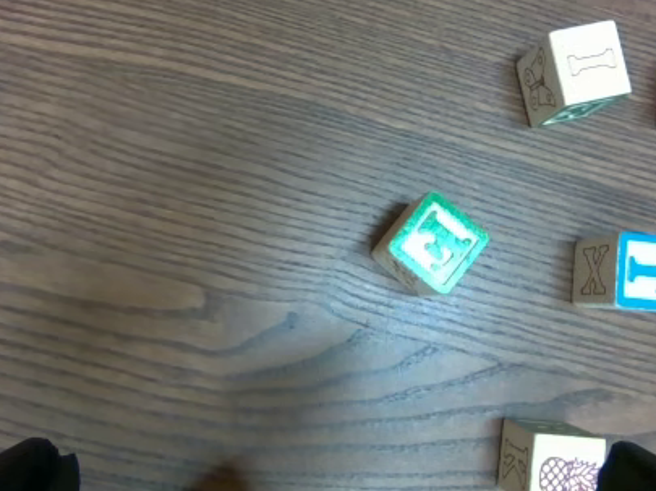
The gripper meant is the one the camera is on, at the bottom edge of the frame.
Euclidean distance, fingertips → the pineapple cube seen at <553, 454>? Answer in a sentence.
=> The gap is 14.5 cm.
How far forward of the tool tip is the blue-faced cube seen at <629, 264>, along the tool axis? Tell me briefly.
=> 12.1 cm.
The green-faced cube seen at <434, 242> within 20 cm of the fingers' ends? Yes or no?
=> Yes
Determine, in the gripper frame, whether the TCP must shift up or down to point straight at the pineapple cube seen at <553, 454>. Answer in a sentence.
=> It's down.
